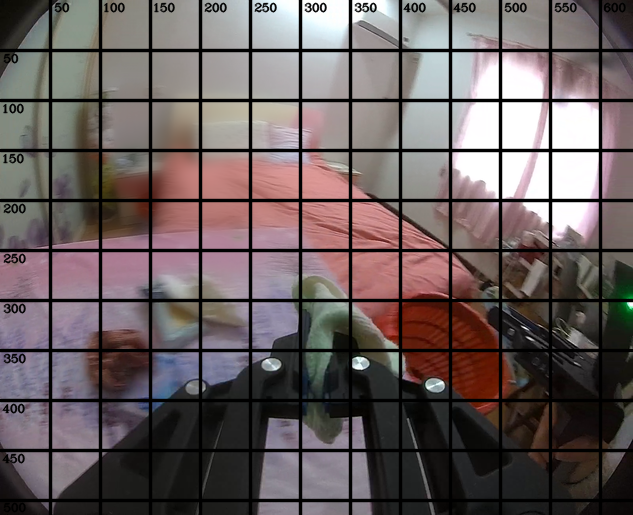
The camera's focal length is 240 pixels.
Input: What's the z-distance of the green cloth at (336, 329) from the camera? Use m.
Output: 0.10 metres
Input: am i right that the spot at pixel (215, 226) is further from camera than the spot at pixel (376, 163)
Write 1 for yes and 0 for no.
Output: 0
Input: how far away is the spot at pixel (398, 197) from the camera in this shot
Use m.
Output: 2.92 metres
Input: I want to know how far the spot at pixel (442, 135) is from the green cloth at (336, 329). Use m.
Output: 2.94 metres
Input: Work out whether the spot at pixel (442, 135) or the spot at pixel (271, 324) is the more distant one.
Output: the spot at pixel (442, 135)
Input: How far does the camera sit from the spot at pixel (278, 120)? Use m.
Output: 2.03 metres
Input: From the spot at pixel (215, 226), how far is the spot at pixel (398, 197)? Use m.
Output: 2.53 metres
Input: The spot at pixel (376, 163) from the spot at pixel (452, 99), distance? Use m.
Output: 1.38 metres
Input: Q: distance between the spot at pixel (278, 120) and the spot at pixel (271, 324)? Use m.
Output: 2.23 metres
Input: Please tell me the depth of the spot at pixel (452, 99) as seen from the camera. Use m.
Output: 1.99 metres
